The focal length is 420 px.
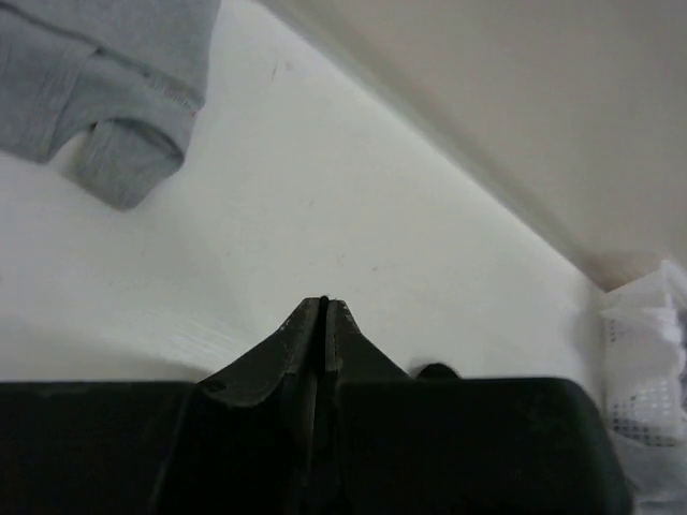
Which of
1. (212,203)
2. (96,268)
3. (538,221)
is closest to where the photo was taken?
(96,268)

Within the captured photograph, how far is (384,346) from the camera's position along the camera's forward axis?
0.408m

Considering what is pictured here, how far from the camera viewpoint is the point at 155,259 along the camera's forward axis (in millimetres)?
302

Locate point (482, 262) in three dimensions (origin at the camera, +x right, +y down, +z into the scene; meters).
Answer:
(0.188, -0.001, 0.535)

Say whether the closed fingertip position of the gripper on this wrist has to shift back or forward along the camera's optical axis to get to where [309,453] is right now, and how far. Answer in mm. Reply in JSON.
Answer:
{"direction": "back", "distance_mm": 38}

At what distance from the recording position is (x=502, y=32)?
1.341 feet

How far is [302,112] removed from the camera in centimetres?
41.4

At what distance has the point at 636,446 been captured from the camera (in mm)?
525

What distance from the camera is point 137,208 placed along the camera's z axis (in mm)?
303

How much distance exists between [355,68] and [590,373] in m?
0.561

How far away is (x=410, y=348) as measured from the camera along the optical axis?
42.8 centimetres

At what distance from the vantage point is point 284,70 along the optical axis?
413 mm

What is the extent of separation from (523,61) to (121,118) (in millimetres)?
387

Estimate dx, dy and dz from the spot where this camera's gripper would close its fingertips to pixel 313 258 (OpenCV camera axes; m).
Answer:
(-0.015, -0.022, 0.233)

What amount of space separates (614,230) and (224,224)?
0.583 metres

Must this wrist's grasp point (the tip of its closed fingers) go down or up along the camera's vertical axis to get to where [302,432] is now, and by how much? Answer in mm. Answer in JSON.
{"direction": "down", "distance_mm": 20}

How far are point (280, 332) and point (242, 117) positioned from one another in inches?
12.19

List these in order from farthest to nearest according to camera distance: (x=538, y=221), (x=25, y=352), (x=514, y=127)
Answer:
(x=538, y=221) → (x=514, y=127) → (x=25, y=352)

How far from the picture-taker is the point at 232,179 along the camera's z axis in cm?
35.2

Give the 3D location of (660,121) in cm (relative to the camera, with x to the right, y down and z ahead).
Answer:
(35.0, -15.2, 44.5)

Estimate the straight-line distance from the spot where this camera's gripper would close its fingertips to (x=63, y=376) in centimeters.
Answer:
20.1

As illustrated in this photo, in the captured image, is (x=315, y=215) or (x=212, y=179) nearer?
(x=212, y=179)

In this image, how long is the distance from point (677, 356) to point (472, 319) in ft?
0.995

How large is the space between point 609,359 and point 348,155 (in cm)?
54.4

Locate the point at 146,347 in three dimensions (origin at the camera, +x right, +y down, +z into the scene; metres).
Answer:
(-0.130, 0.057, 0.285)

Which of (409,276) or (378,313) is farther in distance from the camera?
(409,276)

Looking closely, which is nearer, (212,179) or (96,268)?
(96,268)
